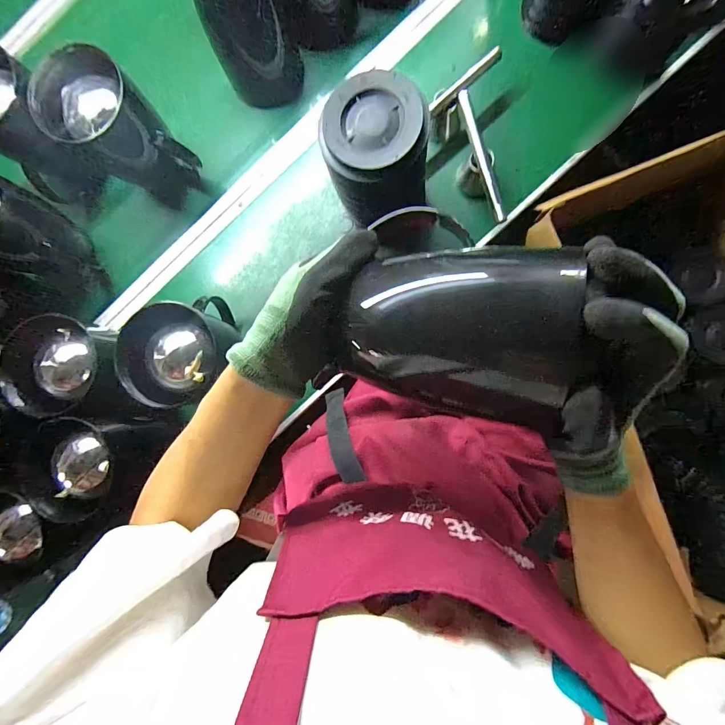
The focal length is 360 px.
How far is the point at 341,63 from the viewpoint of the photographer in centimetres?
61.6

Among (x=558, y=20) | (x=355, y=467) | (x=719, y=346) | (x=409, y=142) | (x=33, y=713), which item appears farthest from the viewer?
(x=719, y=346)

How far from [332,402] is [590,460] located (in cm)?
36.2

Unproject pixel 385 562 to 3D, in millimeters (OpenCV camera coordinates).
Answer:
(15, 133, 240)

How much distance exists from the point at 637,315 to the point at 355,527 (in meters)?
0.249

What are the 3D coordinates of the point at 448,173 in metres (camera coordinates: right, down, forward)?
(0.143, -0.314, 0.596)

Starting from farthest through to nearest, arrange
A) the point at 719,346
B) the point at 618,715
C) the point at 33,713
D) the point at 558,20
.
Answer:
1. the point at 719,346
2. the point at 558,20
3. the point at 618,715
4. the point at 33,713

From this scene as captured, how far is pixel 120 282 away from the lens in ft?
2.246

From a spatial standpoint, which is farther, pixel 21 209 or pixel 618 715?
pixel 21 209

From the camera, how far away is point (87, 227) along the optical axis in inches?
24.66

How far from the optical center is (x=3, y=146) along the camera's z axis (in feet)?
1.731

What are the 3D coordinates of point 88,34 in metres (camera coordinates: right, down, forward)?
(-0.443, -0.531, 0.582)

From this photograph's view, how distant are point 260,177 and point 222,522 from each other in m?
0.576

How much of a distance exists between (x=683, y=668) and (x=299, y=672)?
29.2 centimetres

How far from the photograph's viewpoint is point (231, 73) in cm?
58.6

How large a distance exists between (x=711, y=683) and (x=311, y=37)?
887 mm

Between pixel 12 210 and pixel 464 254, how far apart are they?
26.67 inches

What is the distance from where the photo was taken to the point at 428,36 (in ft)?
1.987

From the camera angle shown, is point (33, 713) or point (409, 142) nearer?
point (33, 713)

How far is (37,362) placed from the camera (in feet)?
1.560

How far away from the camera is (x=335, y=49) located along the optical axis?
618mm

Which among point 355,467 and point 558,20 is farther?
point 558,20

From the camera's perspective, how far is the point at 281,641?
189 mm
